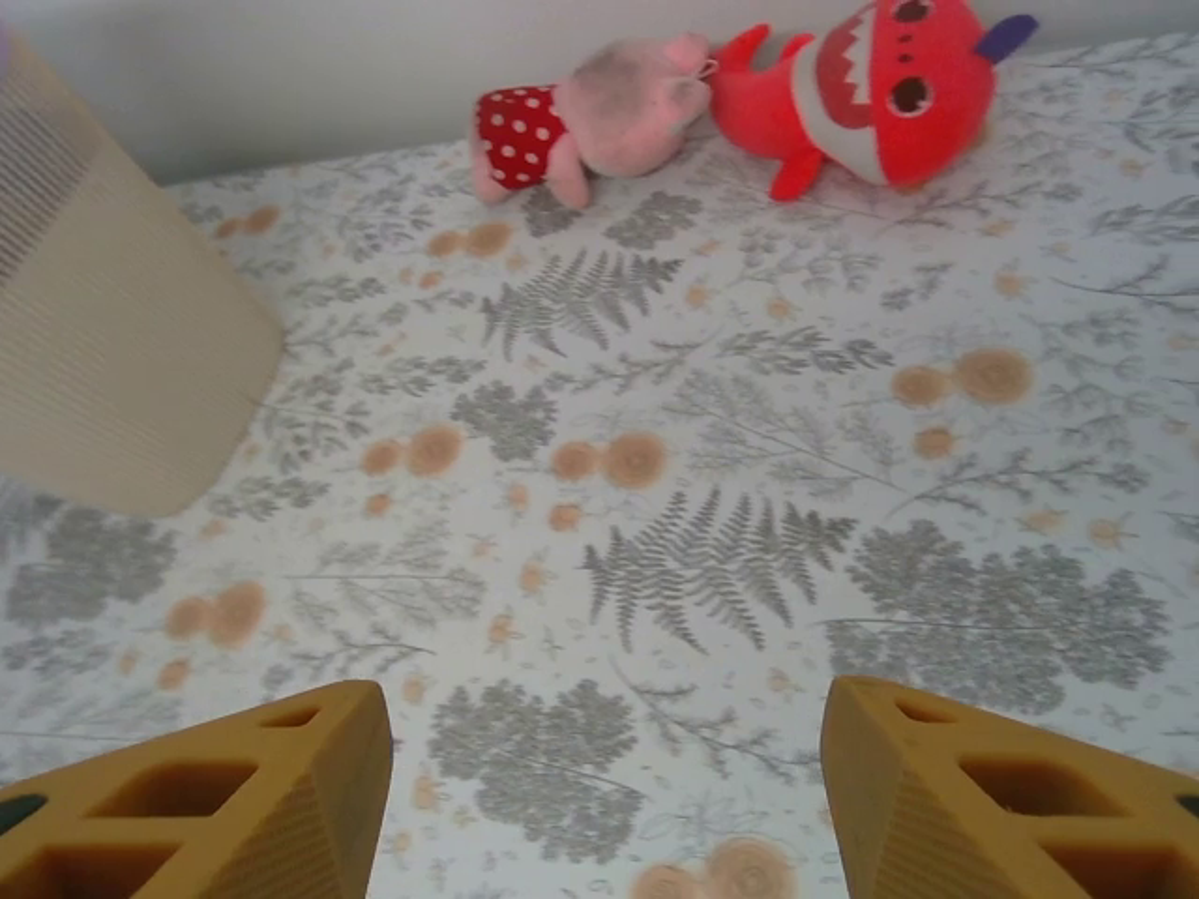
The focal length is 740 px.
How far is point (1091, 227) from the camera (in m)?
0.452
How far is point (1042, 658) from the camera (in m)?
0.352
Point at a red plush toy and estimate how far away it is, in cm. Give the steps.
Pixel: (888, 94)
Opposite edges: (715, 115), (993, 80)
Apparent span = √((993 - 715)² + (115 - 80)²) = 280 px
Real span ≈ 18.3 cm
Distance from the camera = focal length · real span / apparent span = 740 · 18.3 / 280 = 48.4 cm
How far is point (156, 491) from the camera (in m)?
0.537
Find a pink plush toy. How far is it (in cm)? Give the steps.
Pixel: (613, 120)
Opposite edges: (473, 175), (702, 83)
Apparent span = √((702 - 473)² + (175 - 83)²) = 247 px
Real span ≈ 19.3 cm
Distance from the camera = focal length · real span / apparent span = 740 · 19.3 / 247 = 57.8 cm
